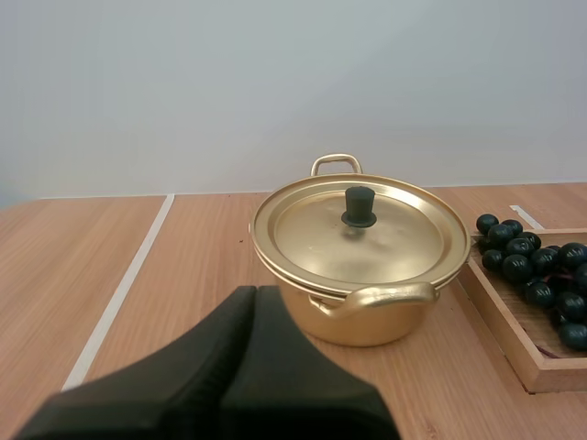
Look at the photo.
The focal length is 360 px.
What distance is the surface at 482,195 from the camera at (centimeters)? Digits only. -> 48.4
Determine whether the surface at 131,262 is positioned farther from the camera than the surface at 260,136. Answer yes or no. -> No
Okay, the surface at 132,93 versus the surface at 427,170: which one's closer to the camera? -> surface at 132,93
Tell me the distance between the camera and the surface at 340,141. [centimeters] Digits only. -> 46.8
Along the viewing direction, how far away is the surface at 51,27 (centimeters)? Digits only. -> 38.2
